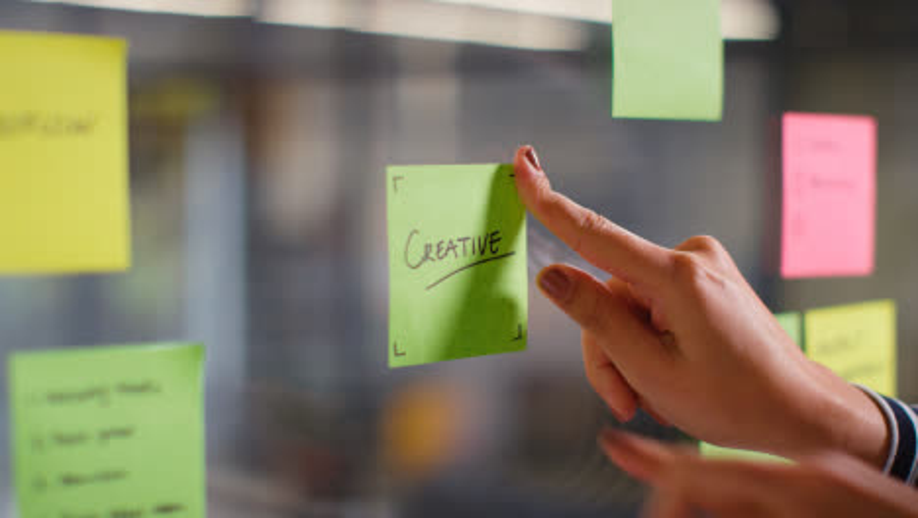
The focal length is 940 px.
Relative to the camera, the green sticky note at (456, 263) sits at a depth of 35.3 cm.
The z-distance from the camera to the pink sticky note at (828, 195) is 45.9 cm.
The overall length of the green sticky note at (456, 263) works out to 7.2 cm.
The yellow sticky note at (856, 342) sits 47.6 cm from the camera.
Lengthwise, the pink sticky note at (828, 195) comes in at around 7.8 cm.
